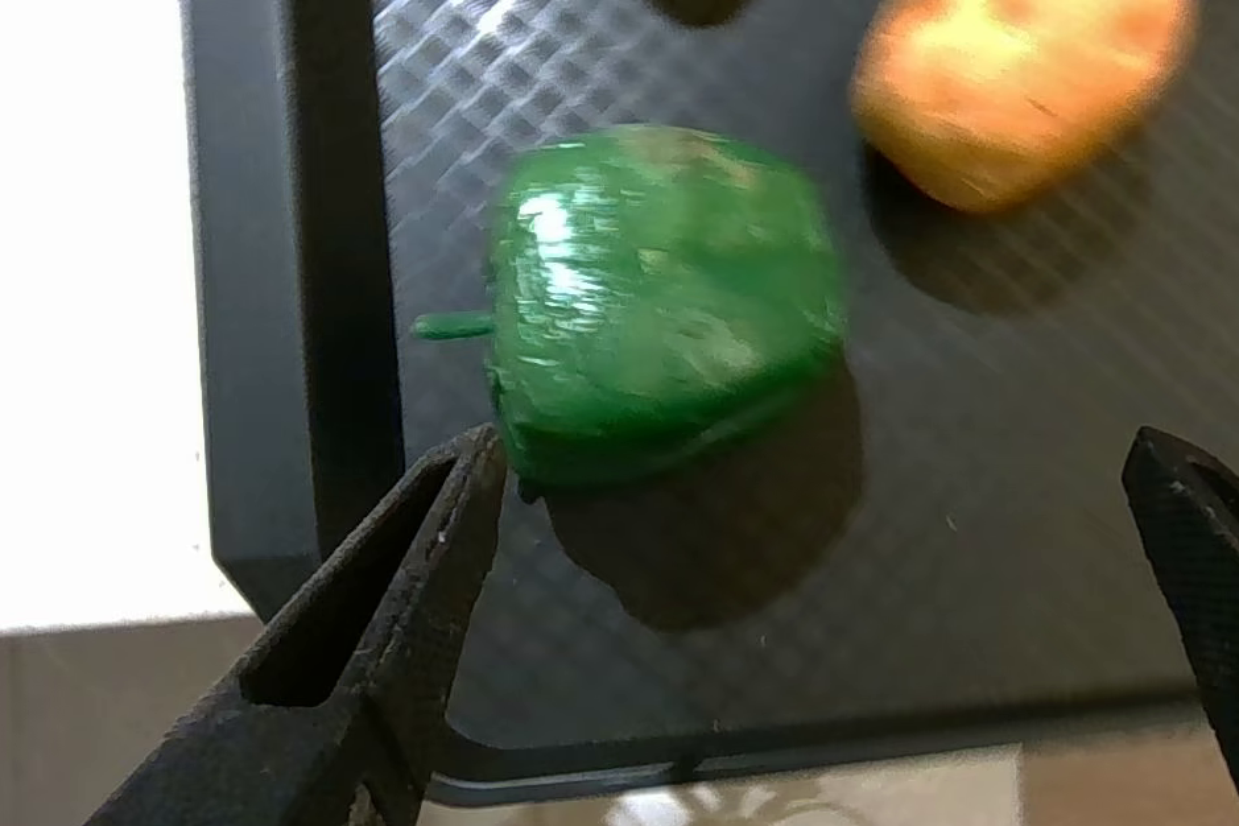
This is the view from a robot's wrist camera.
Q1. Determine whether the green pepper is narrower than 50 millimeters. Yes or no?
A1. no

Q2. Depth to the green pepper, please.
A2. Depth: 163 millimeters.

